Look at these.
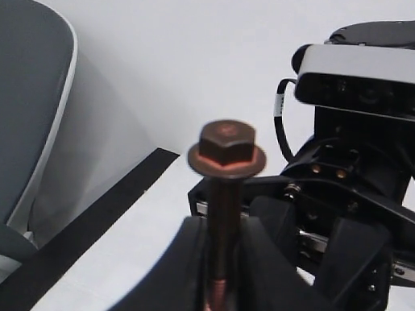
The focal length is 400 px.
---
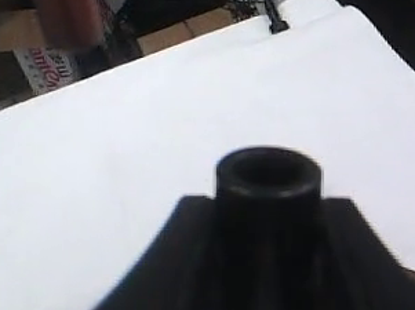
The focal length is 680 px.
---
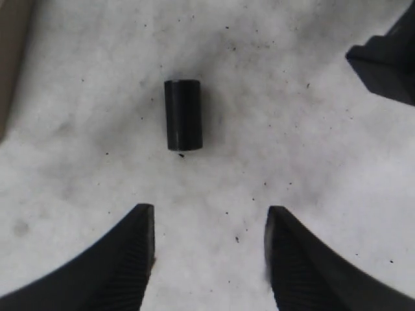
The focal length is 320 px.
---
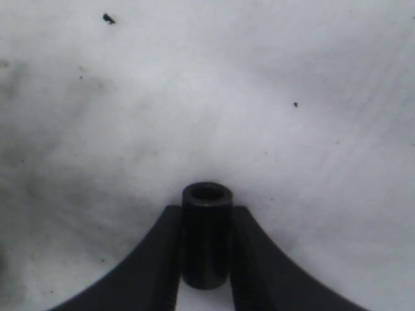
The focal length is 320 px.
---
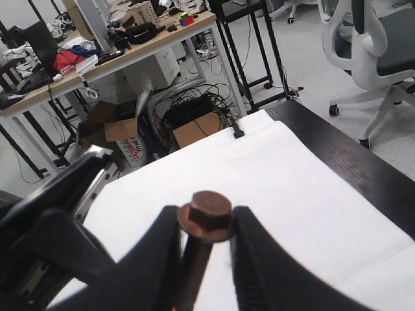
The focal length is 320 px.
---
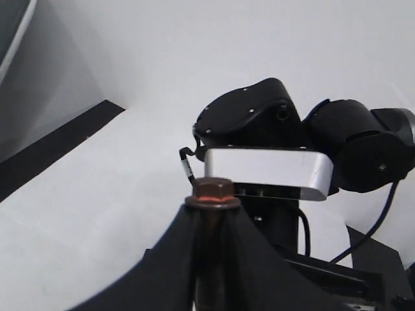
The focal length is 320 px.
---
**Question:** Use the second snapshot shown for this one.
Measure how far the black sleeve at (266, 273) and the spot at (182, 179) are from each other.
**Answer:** 50.1cm

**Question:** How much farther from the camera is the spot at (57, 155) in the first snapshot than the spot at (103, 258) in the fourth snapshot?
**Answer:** 78.6cm

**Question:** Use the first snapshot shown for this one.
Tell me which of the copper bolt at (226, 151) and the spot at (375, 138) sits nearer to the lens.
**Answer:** The copper bolt at (226, 151)

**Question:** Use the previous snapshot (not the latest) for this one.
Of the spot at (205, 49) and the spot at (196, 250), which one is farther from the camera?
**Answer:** The spot at (205, 49)

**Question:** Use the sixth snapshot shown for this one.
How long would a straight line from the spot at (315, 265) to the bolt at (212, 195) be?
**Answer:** 12.2cm

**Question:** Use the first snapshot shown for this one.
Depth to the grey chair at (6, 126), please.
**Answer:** 65.7cm

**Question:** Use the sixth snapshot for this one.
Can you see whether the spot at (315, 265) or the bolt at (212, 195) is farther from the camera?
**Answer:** The spot at (315, 265)

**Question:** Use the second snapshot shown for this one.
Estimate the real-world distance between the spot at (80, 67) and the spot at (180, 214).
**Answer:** 211.1cm

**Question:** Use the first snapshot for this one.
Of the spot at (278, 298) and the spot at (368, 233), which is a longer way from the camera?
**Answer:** The spot at (368, 233)

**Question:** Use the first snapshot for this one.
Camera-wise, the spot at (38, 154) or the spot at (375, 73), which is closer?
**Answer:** The spot at (375, 73)

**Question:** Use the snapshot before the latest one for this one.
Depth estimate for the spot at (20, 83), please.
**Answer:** 192.4cm

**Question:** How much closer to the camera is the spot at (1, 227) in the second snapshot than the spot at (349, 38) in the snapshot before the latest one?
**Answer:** 74.4cm

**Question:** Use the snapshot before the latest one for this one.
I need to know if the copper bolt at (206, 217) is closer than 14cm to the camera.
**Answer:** Yes

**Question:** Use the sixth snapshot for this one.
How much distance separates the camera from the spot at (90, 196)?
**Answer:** 50.5cm

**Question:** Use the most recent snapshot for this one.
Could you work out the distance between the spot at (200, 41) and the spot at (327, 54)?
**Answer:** 22.9cm

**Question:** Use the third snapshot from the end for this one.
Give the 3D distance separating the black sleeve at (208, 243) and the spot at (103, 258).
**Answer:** 5.3cm

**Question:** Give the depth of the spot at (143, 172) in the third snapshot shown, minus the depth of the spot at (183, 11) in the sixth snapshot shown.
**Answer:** -42.7cm

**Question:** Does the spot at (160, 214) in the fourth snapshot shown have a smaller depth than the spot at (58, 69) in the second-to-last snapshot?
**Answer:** Yes

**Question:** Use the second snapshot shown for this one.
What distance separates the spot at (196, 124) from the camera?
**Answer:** 66.5cm

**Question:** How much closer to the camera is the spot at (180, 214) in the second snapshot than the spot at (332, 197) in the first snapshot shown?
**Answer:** 7.3cm

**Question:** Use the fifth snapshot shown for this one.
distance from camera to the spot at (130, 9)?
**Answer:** 187.2cm

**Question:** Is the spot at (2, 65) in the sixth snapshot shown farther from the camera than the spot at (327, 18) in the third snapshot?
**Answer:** Yes

